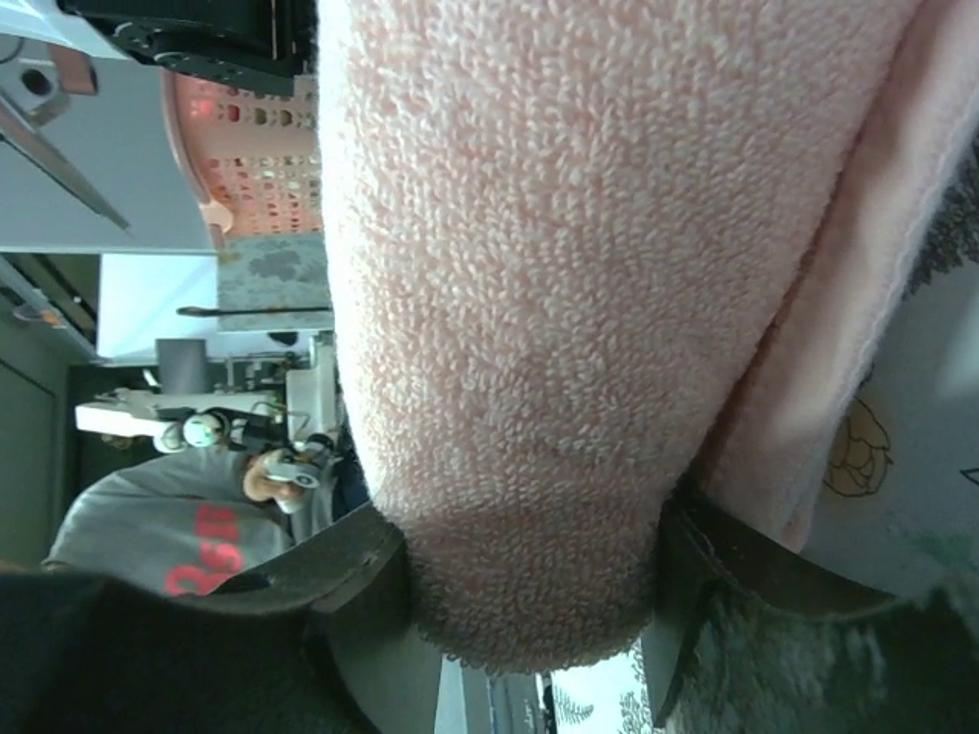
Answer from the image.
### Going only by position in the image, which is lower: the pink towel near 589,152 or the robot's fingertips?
the robot's fingertips

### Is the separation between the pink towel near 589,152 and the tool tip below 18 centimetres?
yes

